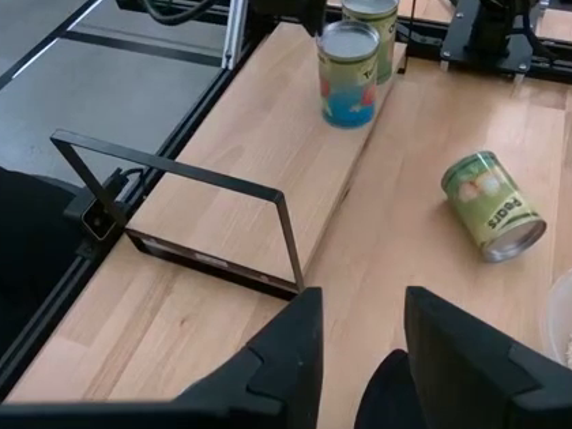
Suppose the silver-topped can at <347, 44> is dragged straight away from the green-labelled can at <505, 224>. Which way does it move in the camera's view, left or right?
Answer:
Left
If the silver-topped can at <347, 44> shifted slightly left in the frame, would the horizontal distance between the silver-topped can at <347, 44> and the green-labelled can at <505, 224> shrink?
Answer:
No
